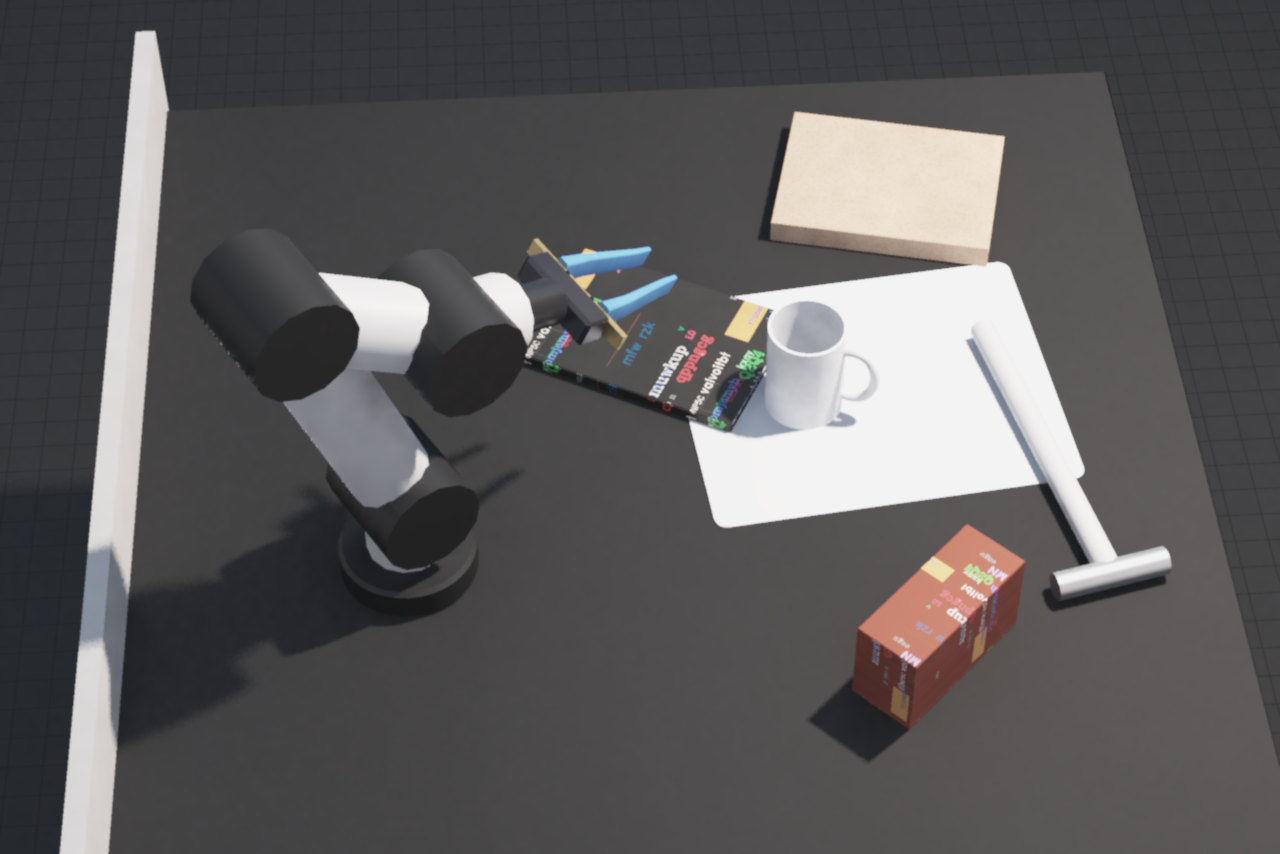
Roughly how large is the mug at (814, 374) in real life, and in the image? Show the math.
Actual span ~ 11.9 cm
Edges: (775, 310), (838, 413)
Span in the image = sqrt((838 - 775)**2 + (413 - 310)**2) = 121 px
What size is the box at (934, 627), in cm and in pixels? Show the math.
Actual span ~ 18.6 cm
Edges: (864, 698), (1010, 552)
Span in the image = sqrt((1010 - 864)**2 + (698 - 552)**2) = 206 px
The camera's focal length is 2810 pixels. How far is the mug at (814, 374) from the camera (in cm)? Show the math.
Depth = focal length * actual span / span in the image = 2810 * 11.9 / 121 = 276.4 cm
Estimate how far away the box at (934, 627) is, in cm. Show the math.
Depth = focal length * actual span / span in the image = 2810 * 18.6 / 206 = 253.7 cm
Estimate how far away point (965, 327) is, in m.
2.837
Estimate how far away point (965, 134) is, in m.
2.988
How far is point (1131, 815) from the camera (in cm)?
245.1
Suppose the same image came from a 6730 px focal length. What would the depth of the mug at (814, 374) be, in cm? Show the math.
Depth = focal length * actual span / span in the image = 6730 * 11.9 / 121 = 661.9 cm
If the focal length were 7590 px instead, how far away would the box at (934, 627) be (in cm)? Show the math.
Depth = focal length * actual span / span in the image = 7590 * 18.6 / 206 = 685.3 cm
